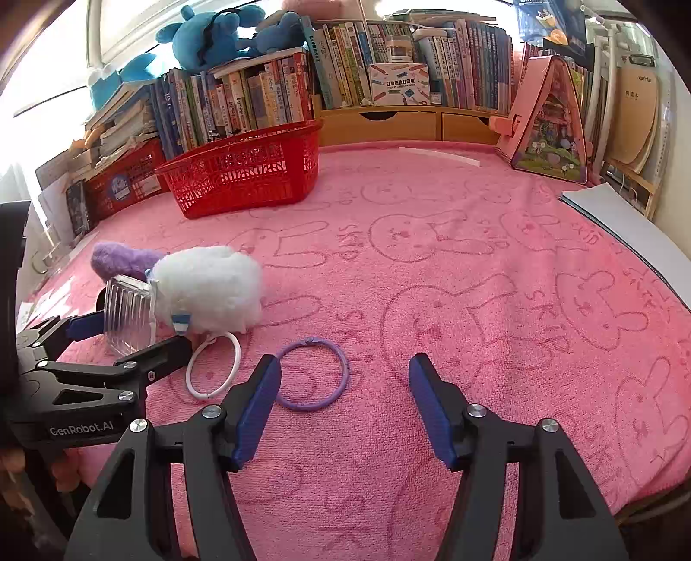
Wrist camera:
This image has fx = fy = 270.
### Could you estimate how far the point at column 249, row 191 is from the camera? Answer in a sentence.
In this image, the depth of the point at column 249, row 191 is roughly 0.278 meters.

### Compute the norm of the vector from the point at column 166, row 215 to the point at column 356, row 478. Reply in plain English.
Straight-line distance, the point at column 166, row 215 to the point at column 356, row 478: 0.441 meters.

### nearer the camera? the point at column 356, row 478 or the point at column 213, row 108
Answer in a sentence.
Out of the point at column 356, row 478 and the point at column 213, row 108, closest to the camera is the point at column 356, row 478.

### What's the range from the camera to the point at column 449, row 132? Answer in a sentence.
The depth of the point at column 449, row 132 is 0.435 meters.

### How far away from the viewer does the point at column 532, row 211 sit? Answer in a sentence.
Along the camera's viewing axis, the point at column 532, row 211 is 0.238 meters out.

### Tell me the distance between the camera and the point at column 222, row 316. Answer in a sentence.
The camera sees the point at column 222, row 316 at a depth of 0.136 meters.

